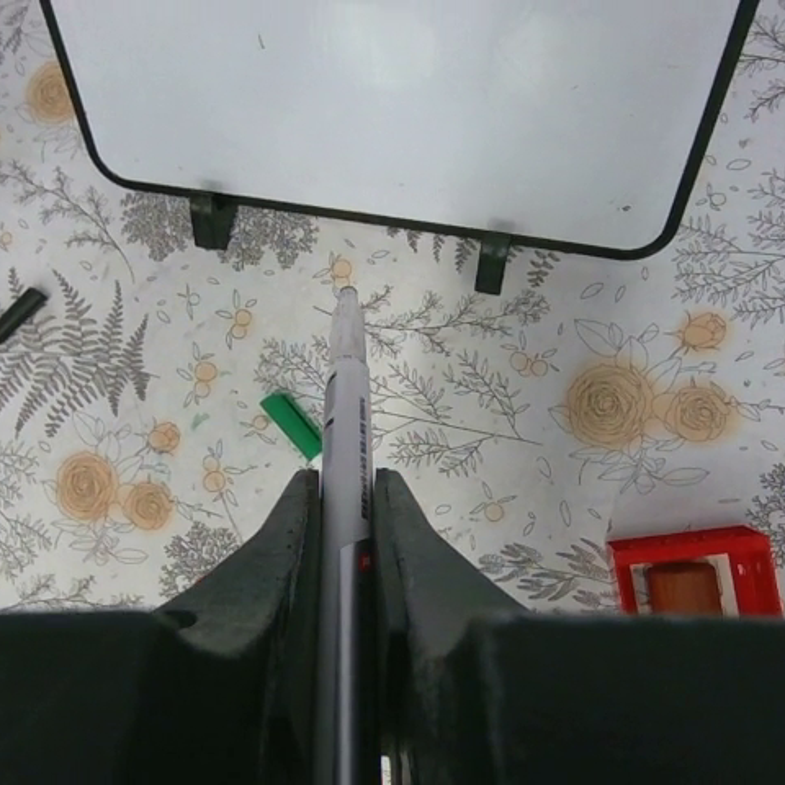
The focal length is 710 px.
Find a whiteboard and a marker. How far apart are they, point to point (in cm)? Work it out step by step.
Whiteboard: pixel (458, 115), depth ≈ 30.4 cm
Marker: pixel (347, 565), depth ≈ 11.1 cm
Gap across the image ≈ 15.6 cm
Depth gap = 30.4 − 11.1 = 19.3 cm
Distance = √(gap across the image² + depth gap²) = √(15.6² + 19.3²) = 24.8 cm
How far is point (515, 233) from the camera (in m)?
0.34
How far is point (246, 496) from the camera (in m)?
0.39
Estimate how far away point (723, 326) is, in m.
0.34
